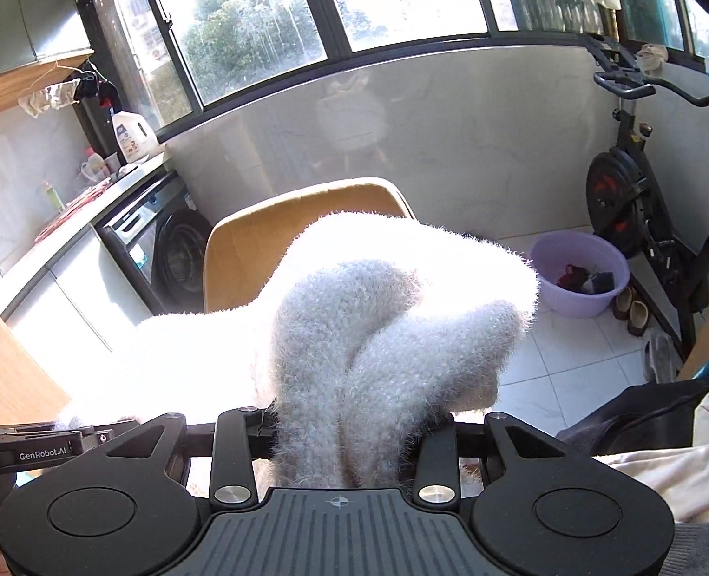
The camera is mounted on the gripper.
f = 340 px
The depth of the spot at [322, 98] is 1.369 meters.
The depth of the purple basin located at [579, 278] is 1.253 meters.
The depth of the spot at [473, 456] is 0.083 meters.
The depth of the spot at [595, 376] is 0.966 meters.
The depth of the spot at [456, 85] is 1.281 meters.
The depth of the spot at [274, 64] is 1.360 meters.
